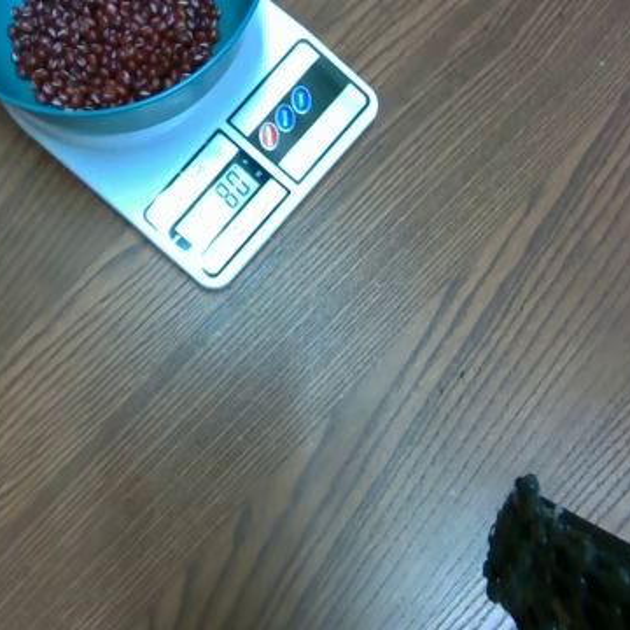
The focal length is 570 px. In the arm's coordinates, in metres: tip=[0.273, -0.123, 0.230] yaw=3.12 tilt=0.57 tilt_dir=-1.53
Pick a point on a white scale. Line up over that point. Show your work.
White scale: at (205, 177)
Going straight down, the gripper lands at: (247, 422)
Gap right in the image ≈ -0.025 m
Gap up in the image ≈ 0.137 m
Image right, in the arm's axes = (cos(yaw), sin(yaw)) = (cos(3.12), sin(3.12)) = (-1.000, 0.022)
Image up, in the arm's axes = (-sin(yaw), cos(yaw)) = (-0.022, -1.000)
Move = gap right × image right + gap up × image up = -0.025 × (-1.000, 0.022) + 0.137 × (-0.022, -1.000) = (0.022, -0.138) m
Target = tip + move = (0.273, -0.123) + (0.022, -0.138) = (0.295, -0.261) m
Distance to move = √(0.022² + (-0.138)²) = 0.140 m
Lined up before moving (within 0.02 m)? 0.140 ≥ 0.02, so no
